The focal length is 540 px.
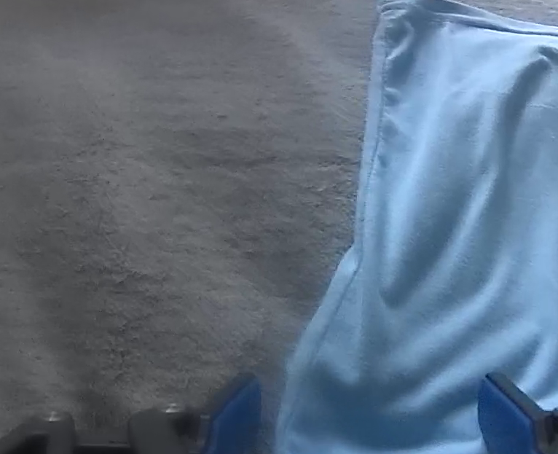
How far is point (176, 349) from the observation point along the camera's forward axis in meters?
0.176

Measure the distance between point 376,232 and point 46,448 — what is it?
135 millimetres

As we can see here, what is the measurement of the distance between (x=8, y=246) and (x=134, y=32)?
14.5 cm

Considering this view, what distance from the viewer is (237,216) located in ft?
0.681

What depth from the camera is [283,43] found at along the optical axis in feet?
0.894

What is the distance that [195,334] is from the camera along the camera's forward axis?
0.179 metres

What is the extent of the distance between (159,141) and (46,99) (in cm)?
7.6

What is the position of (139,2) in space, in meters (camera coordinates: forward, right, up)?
(0.307, -0.089, 0.136)

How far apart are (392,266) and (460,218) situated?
1.44 inches

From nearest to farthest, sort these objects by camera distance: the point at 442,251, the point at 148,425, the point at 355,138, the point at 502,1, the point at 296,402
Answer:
the point at 148,425 → the point at 296,402 → the point at 442,251 → the point at 355,138 → the point at 502,1

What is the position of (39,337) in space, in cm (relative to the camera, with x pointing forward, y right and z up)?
(17.9, -8.7, -3.8)

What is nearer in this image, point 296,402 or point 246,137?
point 296,402

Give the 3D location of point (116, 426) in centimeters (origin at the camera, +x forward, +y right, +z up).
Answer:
(16.1, -5.4, -6.2)

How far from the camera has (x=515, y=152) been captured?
8.39 inches

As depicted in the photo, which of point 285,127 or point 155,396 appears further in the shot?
point 285,127

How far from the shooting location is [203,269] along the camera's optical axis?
0.194 metres

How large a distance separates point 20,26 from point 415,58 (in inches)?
9.54

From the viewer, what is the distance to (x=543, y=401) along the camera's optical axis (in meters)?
0.153

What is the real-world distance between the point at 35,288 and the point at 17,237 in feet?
0.092

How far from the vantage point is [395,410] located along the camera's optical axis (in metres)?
0.154

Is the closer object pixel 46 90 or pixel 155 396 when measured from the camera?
pixel 155 396

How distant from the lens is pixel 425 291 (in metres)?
0.176

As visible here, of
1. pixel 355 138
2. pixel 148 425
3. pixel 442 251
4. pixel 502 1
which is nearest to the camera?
pixel 148 425
